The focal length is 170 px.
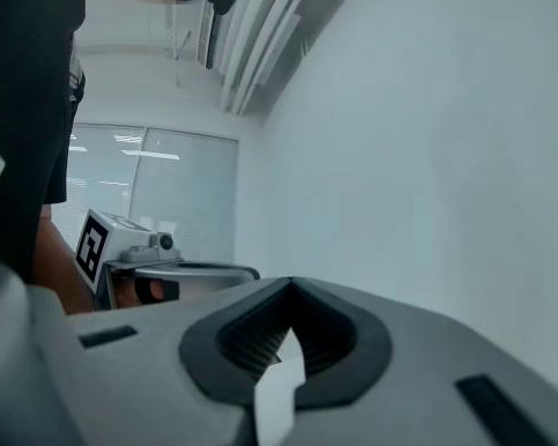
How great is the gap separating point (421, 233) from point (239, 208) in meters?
1.682

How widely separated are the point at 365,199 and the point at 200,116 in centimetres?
203.7

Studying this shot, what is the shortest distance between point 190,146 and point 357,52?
176.7cm

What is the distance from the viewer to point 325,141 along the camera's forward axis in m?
0.878

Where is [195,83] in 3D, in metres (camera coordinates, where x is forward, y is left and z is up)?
(1.696, 1.110, 1.685)

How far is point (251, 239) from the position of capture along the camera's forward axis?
1.887 m

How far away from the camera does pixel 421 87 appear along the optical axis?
13.89 inches

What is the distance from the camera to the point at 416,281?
45.1cm

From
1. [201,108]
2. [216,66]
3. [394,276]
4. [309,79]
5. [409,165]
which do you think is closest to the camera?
[409,165]

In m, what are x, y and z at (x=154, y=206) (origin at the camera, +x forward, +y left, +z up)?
(1.556, 1.227, 0.127)

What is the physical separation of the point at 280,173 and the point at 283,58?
1.412m

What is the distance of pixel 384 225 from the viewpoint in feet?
1.866

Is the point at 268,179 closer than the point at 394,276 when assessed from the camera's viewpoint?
No

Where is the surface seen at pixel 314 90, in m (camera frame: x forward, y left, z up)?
(0.946, -0.223, 0.882)

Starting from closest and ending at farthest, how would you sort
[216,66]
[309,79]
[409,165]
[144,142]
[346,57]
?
[409,165] → [346,57] → [309,79] → [216,66] → [144,142]

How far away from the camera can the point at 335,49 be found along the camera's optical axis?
0.708 meters

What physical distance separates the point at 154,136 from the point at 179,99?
0.560 metres

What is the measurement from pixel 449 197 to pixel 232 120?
2.207m

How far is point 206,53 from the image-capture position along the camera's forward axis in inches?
44.50

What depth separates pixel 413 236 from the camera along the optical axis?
1.519ft

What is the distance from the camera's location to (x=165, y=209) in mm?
1598

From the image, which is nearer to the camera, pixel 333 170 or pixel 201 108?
pixel 333 170
